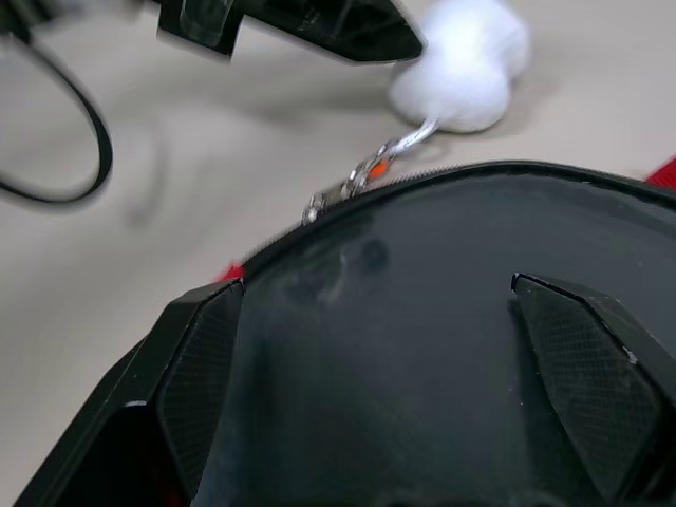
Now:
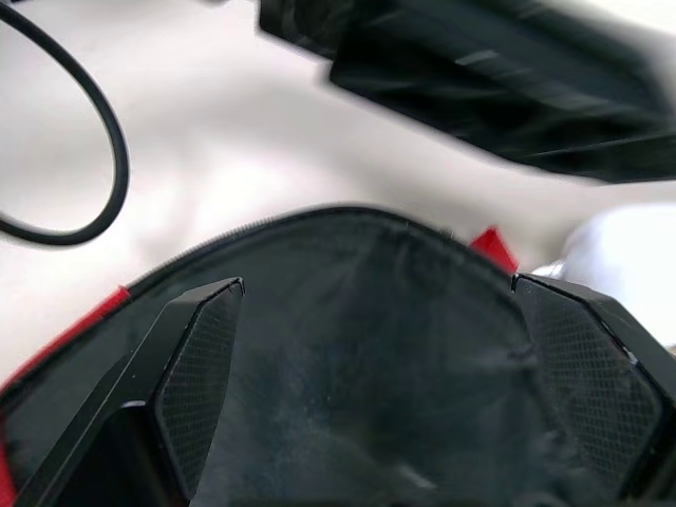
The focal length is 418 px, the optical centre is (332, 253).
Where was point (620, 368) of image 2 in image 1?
on the gripper
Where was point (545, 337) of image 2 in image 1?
on the gripper
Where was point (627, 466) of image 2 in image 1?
on the gripper
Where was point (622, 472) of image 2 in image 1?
on the gripper
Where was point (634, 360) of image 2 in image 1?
on the gripper
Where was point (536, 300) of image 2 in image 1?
on the gripper
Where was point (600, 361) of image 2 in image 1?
on the gripper
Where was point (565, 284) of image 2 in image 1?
on the gripper
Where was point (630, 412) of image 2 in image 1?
on the gripper
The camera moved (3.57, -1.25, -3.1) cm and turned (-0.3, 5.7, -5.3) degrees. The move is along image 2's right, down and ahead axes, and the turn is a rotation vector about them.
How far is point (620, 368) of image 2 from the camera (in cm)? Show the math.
Same point in image 1: it moves with the camera, so can't triangulate
Estimated depth: about 6.5 cm
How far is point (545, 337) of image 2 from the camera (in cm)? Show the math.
Same point in image 1: it moves with the camera, so can't triangulate
Estimated depth: about 8.9 cm
